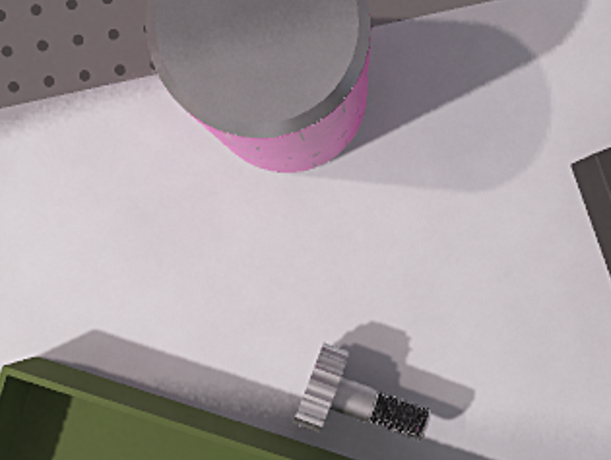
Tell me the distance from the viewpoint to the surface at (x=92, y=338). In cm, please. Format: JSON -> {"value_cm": 37.6}
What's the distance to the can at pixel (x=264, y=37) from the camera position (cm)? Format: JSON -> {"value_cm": 26.4}
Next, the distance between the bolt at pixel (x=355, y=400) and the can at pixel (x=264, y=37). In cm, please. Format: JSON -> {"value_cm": 16.0}
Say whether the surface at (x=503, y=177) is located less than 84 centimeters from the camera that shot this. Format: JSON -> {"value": true}
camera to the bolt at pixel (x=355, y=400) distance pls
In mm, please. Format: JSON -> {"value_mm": 339}
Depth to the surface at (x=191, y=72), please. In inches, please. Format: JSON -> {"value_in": 10.4}
